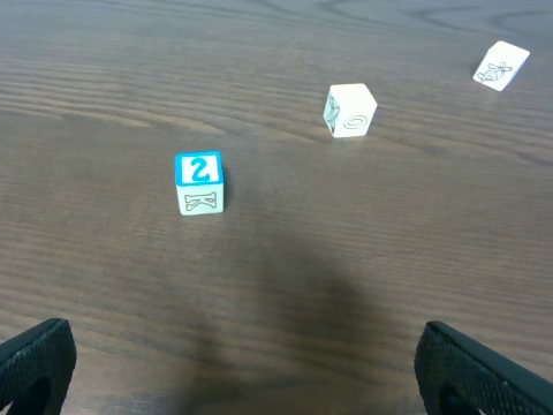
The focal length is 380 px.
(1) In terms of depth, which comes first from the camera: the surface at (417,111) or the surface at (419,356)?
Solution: the surface at (419,356)
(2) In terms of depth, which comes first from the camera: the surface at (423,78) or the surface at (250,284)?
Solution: the surface at (250,284)
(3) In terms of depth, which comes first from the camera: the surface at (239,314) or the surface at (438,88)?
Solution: the surface at (239,314)
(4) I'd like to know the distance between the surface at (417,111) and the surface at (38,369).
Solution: approximately 34.7 centimeters
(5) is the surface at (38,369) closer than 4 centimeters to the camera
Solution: no
